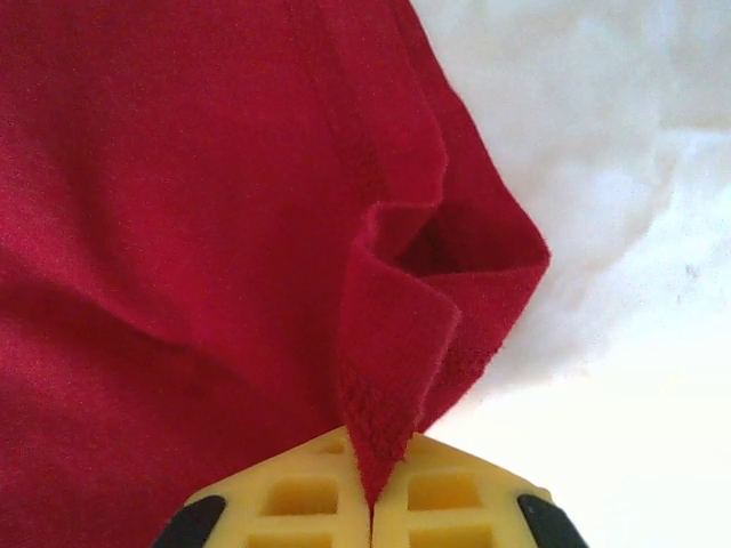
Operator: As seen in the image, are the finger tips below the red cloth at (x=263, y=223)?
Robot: Yes
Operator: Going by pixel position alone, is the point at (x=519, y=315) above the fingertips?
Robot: Yes
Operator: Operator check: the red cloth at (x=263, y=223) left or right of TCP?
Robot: Left
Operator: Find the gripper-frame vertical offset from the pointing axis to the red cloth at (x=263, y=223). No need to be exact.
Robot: Up 4 centimeters
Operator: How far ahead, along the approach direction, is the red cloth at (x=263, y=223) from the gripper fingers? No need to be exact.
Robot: 4 centimeters
